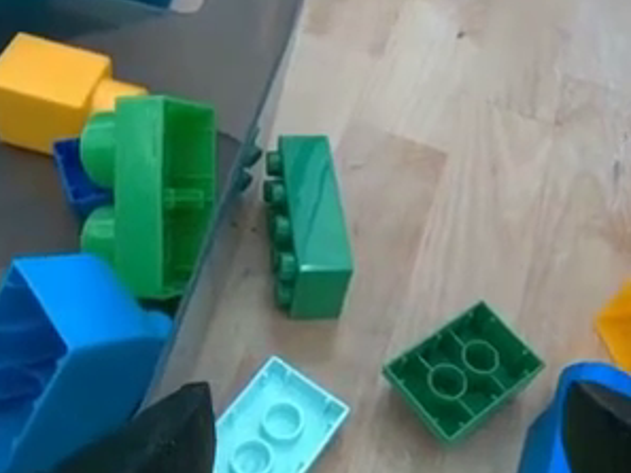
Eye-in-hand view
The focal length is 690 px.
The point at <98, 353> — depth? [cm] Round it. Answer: Around 17 cm
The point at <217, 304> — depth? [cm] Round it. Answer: Around 25 cm
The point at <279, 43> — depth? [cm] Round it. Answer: Around 26 cm
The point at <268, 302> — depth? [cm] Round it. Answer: Around 26 cm
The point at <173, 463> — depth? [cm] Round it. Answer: Around 8 cm
